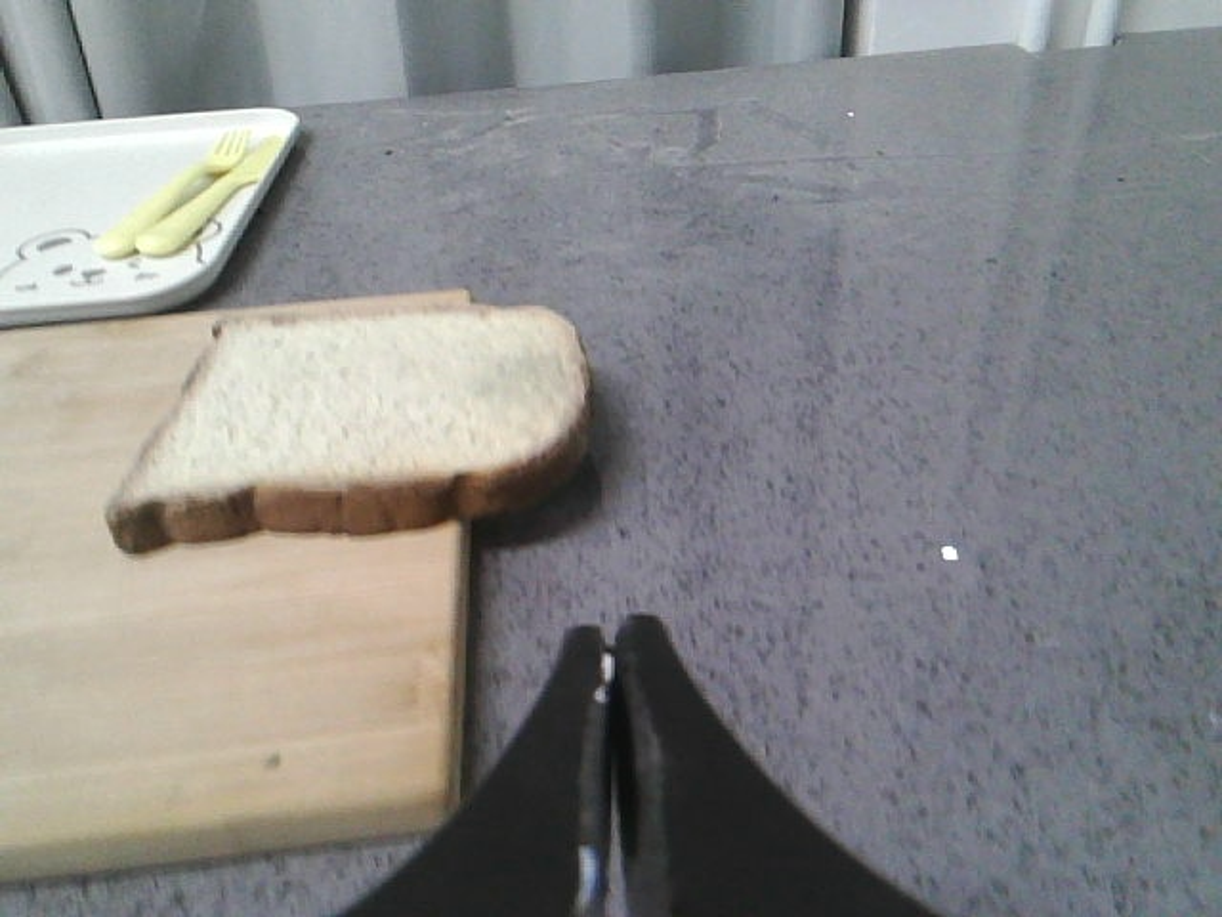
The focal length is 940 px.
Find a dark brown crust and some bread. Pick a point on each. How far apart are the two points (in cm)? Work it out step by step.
Dark brown crust: pixel (367, 507), depth ~ 27.4 cm
Bread: pixel (405, 419), depth ~ 30.1 cm
Offset in the image plane ~ 2.7 cm
Depth offset = 30.1 - 27.4 = 2.7 cm
Straight-line distance = sqrt(offset in the image plane**2 + depth offset**2) = sqrt(2.7**2 + 2.7**2) = 3.8 cm
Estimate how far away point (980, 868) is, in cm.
20.4
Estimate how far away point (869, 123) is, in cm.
58.3
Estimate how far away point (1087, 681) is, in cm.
24.1
